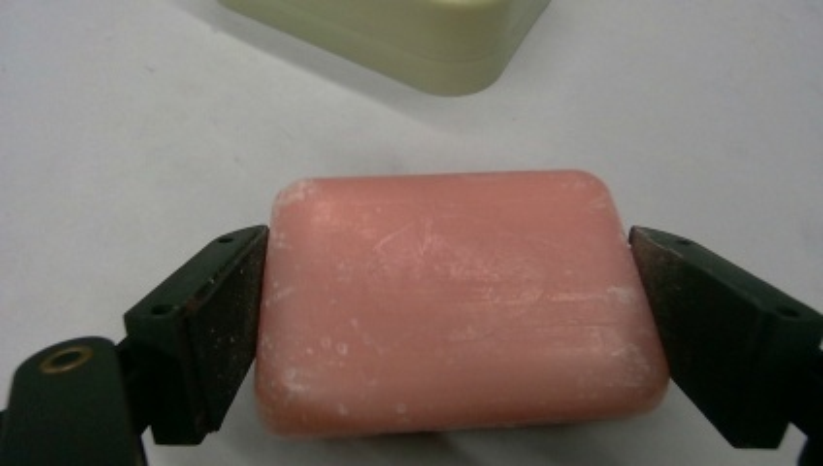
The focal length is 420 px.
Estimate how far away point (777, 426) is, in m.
0.065
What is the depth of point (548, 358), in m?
0.070
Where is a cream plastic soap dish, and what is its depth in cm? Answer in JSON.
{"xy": [441, 43], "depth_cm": 13.1}
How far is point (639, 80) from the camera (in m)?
0.148
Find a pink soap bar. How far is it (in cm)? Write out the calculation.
Location: (455, 317)
Opposite edges: (263, 309), (644, 296)
Apparent span = √((644 − 263)² + (309 − 296)²) = 381 px
Physical span ≈ 6.9 cm
Depth = focal length × physical span ÷ apparent span = 420 × 6.9 ÷ 381 = 7.6 cm
